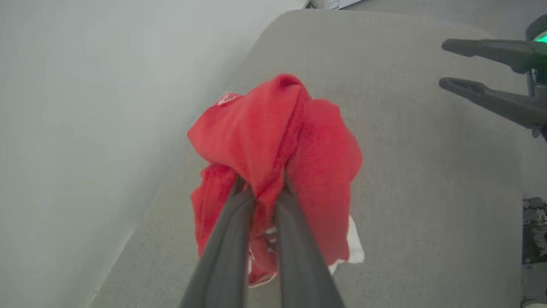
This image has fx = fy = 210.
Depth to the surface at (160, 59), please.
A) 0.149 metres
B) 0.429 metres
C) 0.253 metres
B
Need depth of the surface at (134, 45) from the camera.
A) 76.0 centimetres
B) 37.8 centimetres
B
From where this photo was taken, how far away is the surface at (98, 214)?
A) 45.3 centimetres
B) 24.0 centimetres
A
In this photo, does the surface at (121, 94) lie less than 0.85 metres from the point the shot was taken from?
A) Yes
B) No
A
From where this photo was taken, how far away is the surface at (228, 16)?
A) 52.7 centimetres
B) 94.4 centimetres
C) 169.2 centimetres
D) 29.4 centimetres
A
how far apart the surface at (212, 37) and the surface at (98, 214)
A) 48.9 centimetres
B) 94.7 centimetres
A
